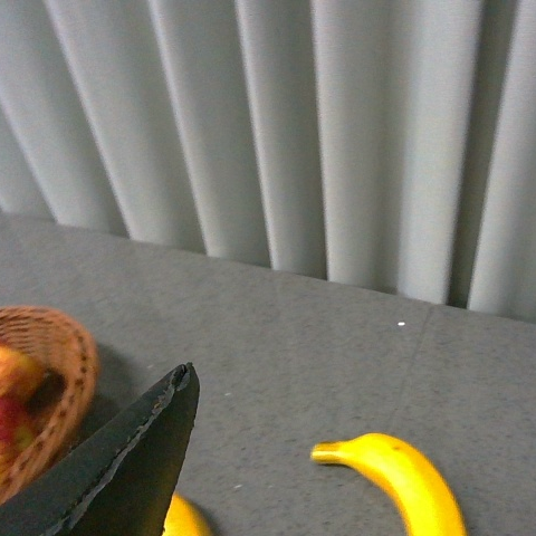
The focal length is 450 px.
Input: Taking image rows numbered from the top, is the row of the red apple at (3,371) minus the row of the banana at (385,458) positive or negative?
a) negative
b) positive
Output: a
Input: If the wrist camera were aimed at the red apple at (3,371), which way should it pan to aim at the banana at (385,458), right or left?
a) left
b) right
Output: b
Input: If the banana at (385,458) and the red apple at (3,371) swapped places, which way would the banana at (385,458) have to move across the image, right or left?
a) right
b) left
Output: b
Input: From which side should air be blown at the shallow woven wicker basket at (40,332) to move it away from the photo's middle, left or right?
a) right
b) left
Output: a
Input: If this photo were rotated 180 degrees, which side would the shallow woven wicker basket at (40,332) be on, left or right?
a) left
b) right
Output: b
